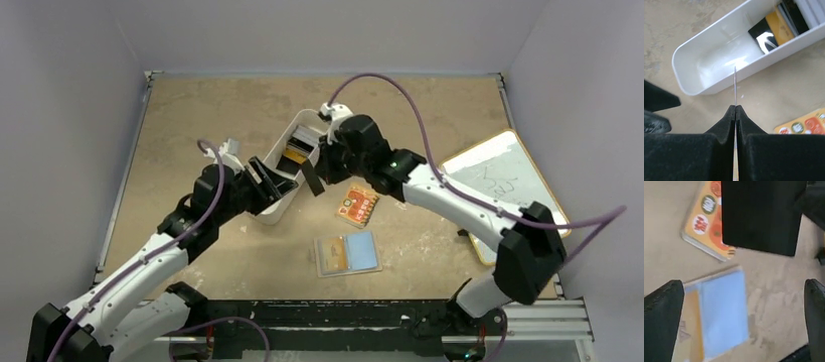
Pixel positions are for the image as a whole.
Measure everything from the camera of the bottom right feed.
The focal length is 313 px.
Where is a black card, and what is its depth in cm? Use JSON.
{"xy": [764, 195], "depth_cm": 19.4}
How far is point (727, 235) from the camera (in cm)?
21.9
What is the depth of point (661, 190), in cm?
31.4
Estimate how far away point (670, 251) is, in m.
0.326
